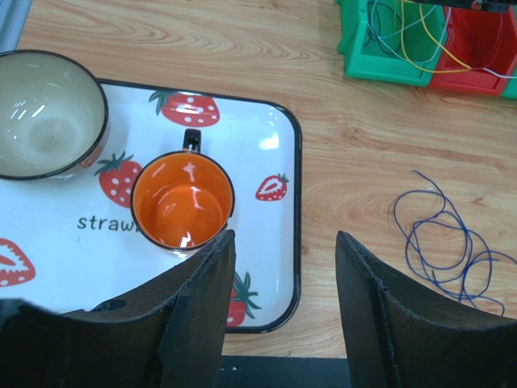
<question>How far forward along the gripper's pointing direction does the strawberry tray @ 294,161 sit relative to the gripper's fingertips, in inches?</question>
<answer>8.7 in in the pointing direction.</answer>
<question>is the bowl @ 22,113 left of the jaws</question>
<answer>Yes</answer>
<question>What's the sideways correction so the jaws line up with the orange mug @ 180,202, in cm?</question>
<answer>11.5 cm left to line up with the orange mug @ 180,202.</answer>
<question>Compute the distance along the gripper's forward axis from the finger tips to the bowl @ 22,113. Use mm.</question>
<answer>Approx. 199 mm.</answer>
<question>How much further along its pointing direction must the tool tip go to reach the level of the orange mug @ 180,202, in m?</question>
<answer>0.154 m forward.</answer>
